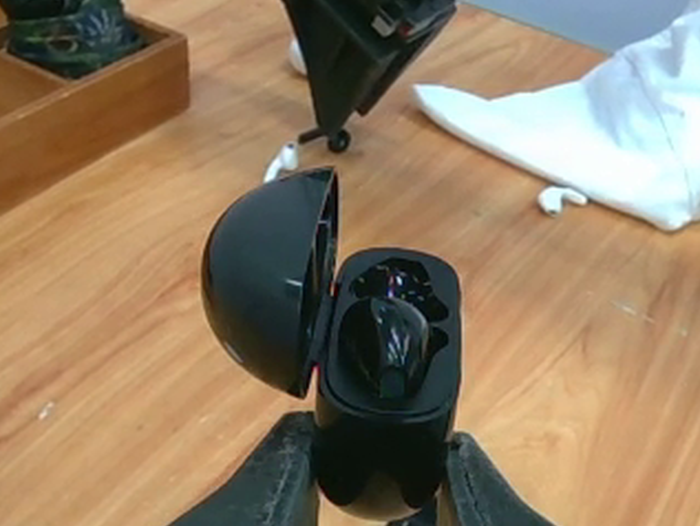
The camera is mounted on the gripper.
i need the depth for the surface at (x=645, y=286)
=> Approx. 46.5 centimeters
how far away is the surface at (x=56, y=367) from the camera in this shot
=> Approx. 38.4 centimeters
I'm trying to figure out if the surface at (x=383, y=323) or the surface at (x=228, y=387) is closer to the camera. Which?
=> The surface at (x=383, y=323)
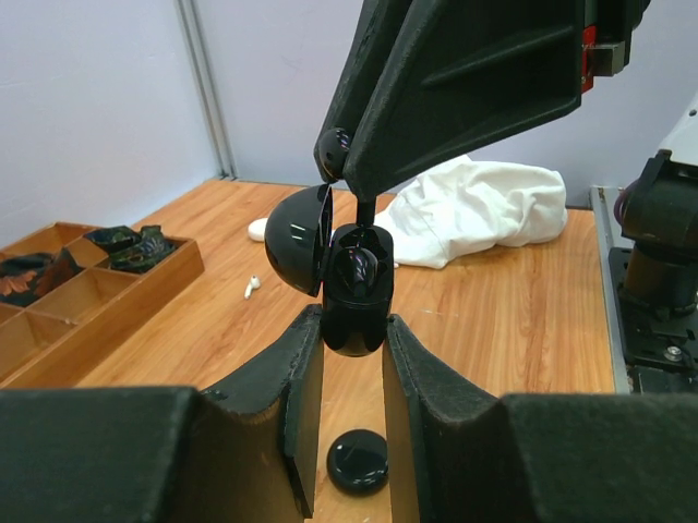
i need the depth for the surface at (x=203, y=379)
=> Approx. 40.5 centimeters
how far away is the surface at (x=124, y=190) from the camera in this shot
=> Approx. 73.5 centimeters
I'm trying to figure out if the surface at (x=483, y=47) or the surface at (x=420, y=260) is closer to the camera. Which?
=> The surface at (x=483, y=47)
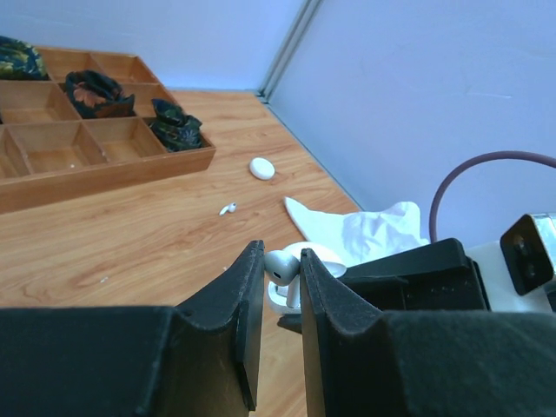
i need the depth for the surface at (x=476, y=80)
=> Approx. 63.3 centimeters
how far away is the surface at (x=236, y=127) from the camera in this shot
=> Approx. 72.5 centimeters
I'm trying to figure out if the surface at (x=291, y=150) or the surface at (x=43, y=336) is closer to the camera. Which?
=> The surface at (x=43, y=336)
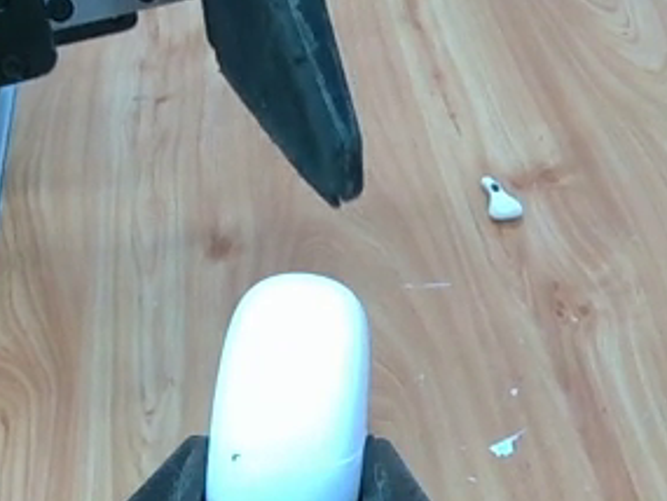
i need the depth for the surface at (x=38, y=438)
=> Approx. 37.9 centimeters
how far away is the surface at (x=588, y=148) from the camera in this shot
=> Approx. 49.8 centimeters
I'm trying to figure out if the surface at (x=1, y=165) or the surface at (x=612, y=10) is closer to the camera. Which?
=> The surface at (x=1, y=165)
